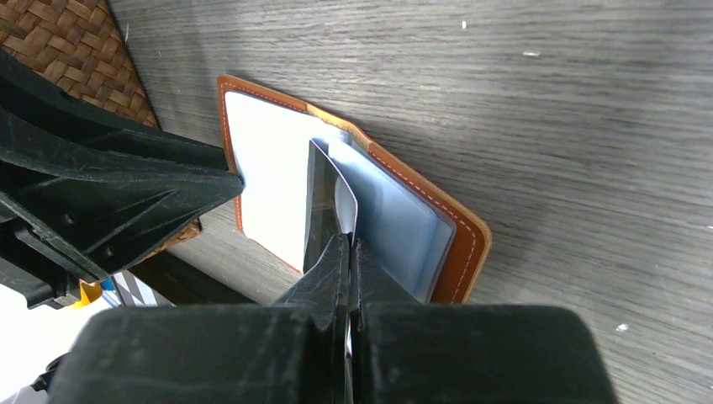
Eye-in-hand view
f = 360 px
Query: Judge whether the spot at pixel (x=83, y=236) lies more than 14 inches away from the camera.
[A] Yes [B] No
Result: B
Query: Between the spot at pixel (x=372, y=114) and the spot at pixel (x=654, y=185), which is nearer the lens?
[A] the spot at pixel (x=654, y=185) [B] the spot at pixel (x=372, y=114)
Result: A
Query: Depth reading at the spot at pixel (x=245, y=95)?
[A] 0.7 inches [B] 7.1 inches [C] 1.5 inches [D] 3.3 inches
Result: B
Query: I want to know how far the spot at pixel (x=250, y=301) is from the camera.
[A] 10.9 inches [B] 18.4 inches
Result: A
Query: Work out how far the spot at pixel (x=365, y=139) is from the camera's viewpoint.
[A] 4.1 inches [B] 5.8 inches
Result: B
Query: Depth to the spot at pixel (x=226, y=262), please.
[A] 21.0 inches [B] 11.0 inches
Result: B
